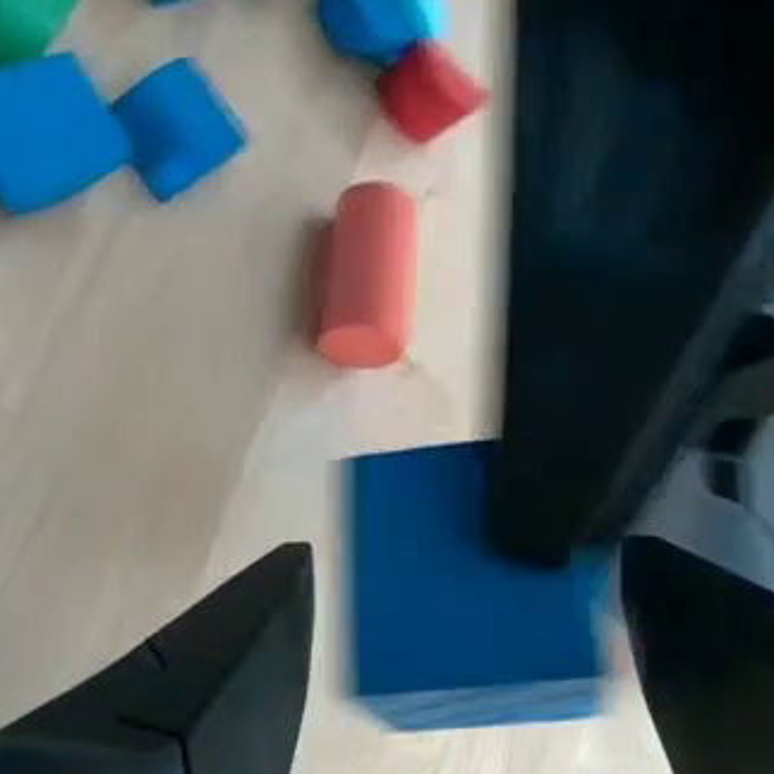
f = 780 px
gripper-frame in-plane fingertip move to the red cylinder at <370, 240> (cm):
left by 1.6, up by 2.4
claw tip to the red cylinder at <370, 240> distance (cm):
17.9
